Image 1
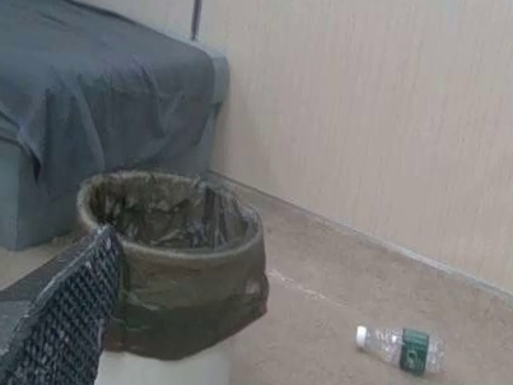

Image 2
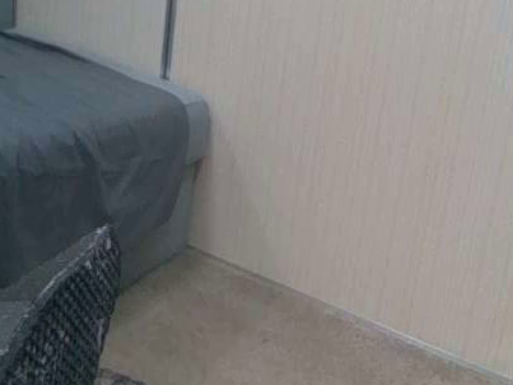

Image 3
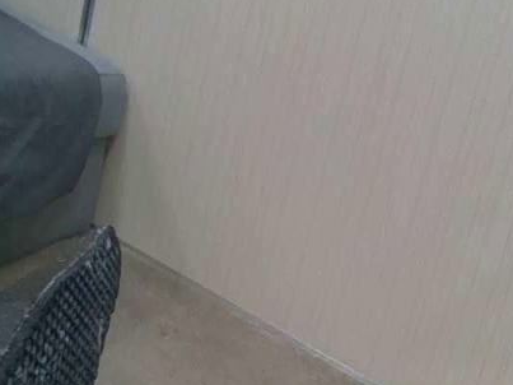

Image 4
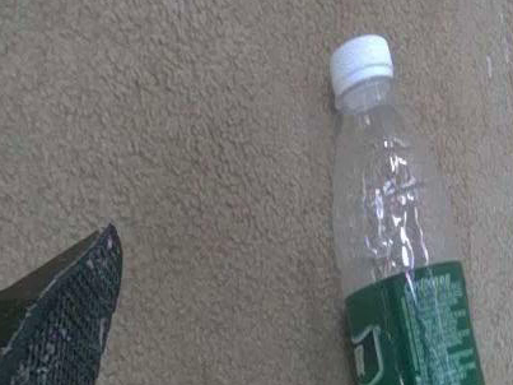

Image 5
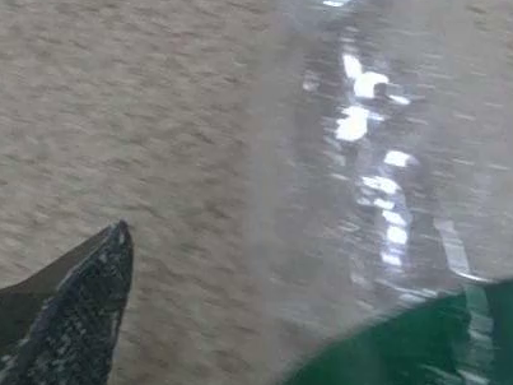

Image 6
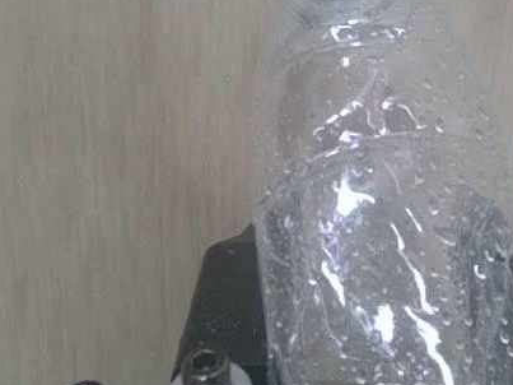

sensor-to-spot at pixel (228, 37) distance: 0.2m
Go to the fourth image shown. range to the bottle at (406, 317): 0.3m
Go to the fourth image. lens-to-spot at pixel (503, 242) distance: 0.4m
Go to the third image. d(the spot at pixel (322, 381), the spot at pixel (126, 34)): 0.7m
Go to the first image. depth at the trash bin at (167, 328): 0.8m
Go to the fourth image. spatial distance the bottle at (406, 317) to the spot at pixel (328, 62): 0.1m
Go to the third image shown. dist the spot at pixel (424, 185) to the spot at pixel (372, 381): 0.3m
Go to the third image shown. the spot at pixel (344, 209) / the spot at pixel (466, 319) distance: 0.3m
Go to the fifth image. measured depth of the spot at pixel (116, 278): 0.1m
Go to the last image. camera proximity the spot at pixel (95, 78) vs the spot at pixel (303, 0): the spot at pixel (303, 0)
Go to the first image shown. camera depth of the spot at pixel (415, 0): 1.7m
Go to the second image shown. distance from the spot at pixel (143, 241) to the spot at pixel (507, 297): 0.8m
